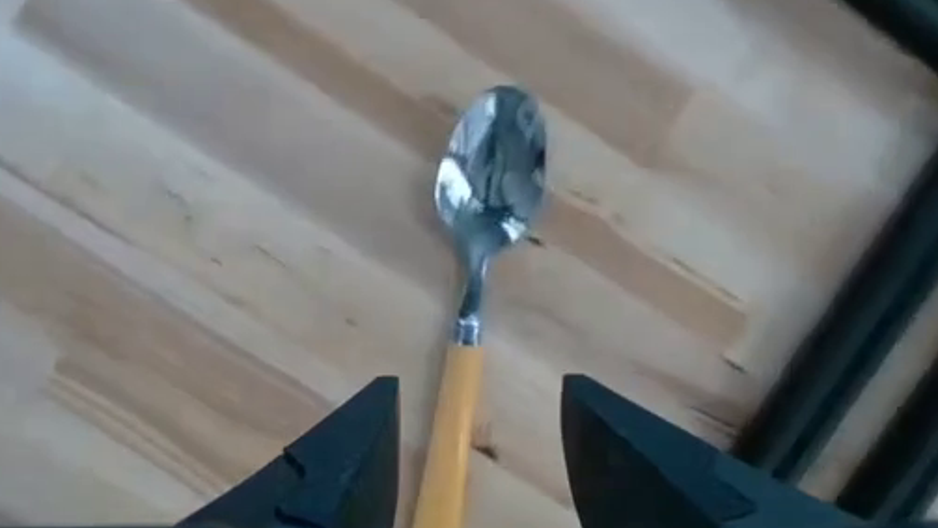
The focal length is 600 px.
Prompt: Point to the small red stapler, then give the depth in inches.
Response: not in the image

